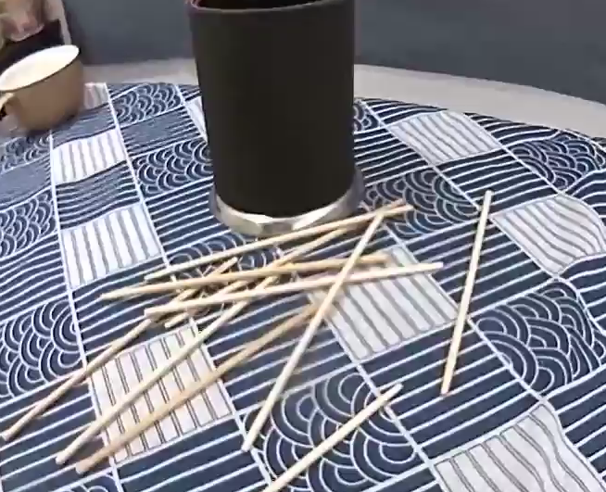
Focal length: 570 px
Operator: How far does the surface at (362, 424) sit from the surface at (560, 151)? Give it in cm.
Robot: About 32.4 cm.
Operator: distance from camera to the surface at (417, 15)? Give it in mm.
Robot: About 546 mm.
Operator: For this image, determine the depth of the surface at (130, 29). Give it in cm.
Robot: About 67.7 cm.
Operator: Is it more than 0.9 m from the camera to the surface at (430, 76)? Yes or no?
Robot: No.
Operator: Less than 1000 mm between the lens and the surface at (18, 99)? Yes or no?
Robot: Yes.
